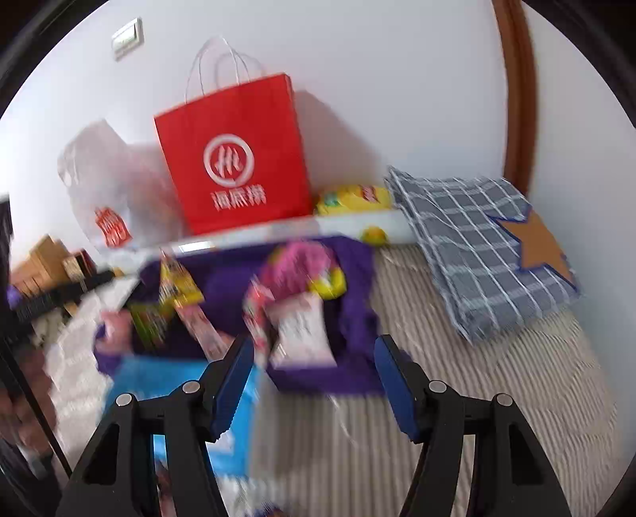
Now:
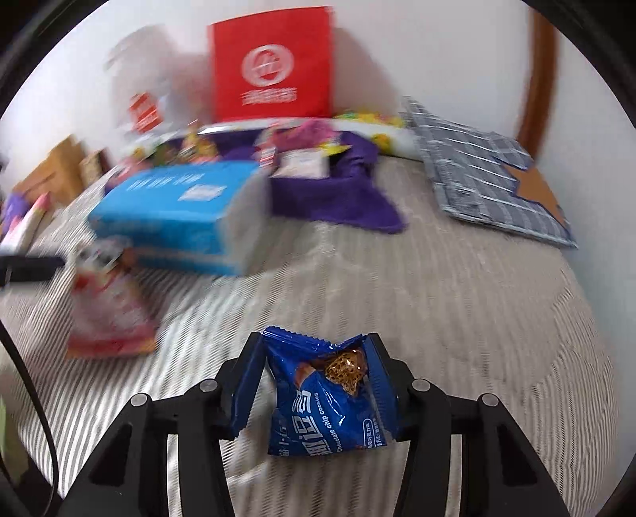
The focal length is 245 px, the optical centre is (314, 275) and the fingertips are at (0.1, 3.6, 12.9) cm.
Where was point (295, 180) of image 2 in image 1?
[299, 372]
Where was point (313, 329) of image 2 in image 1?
out of view
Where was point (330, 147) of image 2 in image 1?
[322, 287]
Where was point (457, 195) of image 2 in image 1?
[468, 317]
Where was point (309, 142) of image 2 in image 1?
[299, 284]
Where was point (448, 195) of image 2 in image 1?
[459, 314]
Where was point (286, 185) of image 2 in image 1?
[290, 376]
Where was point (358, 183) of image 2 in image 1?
[363, 351]
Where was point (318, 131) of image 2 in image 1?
[304, 263]
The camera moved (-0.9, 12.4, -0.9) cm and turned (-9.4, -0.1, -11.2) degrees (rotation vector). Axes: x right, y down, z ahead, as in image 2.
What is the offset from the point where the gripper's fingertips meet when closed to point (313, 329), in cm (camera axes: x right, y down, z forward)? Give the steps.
Same point in image 1: out of view, so can't triangulate
Depth ≈ 14.4 cm
Right of the camera = (x - centre x) · depth / focal length = (313 - 314) · 14.4 / 245 = -0.1 cm
Down from the camera = (y - centre y) · depth / focal length = (329 - 275) · 14.4 / 245 = 3.2 cm
Offset = (right, down, depth) - fingertips = (-0.1, 3.2, 14.4) - (0.1, 3.6, 12.9) = (-0.2, -0.4, 1.5) cm
Would closing now pinch that exact spot? no
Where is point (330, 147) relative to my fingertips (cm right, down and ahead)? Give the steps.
Same point in image 1: (322, 287)
Lens distortion: too large to triangulate
Depth ≈ 25.9 cm
Right of the camera ≈ 1.9 cm
Down from the camera ≈ -15.0 cm
Offset = (right, down, depth) - fingertips = (1.9, -15.0, 25.9) - (0.1, 3.6, 12.9) = (1.8, -18.6, 13.0) cm
Would closing now pinch that exact spot? no
